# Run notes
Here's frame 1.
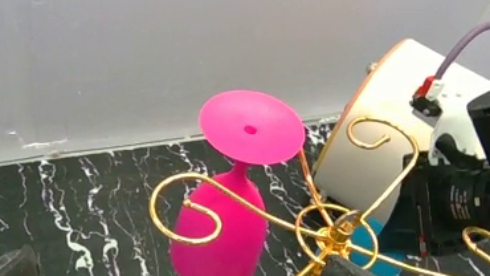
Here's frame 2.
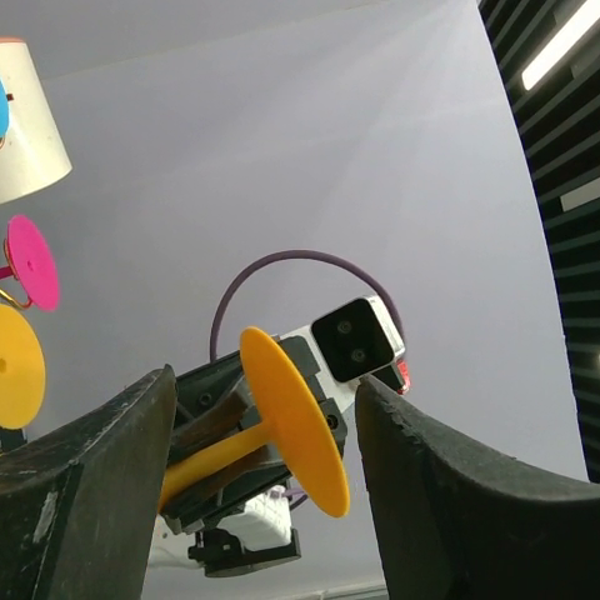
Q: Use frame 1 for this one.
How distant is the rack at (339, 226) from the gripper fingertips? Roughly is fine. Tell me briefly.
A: Measured at the fingertips, my distance to the rack at (339, 226) is 21cm.
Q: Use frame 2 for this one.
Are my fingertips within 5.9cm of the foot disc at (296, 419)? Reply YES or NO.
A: YES
